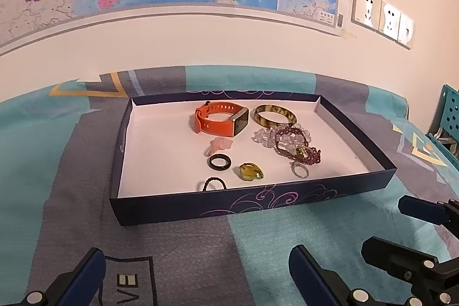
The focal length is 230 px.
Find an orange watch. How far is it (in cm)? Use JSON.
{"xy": [228, 128], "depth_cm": 25.4}
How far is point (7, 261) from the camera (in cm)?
13.9
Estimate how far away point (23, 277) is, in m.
0.132
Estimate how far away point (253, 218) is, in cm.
18.4
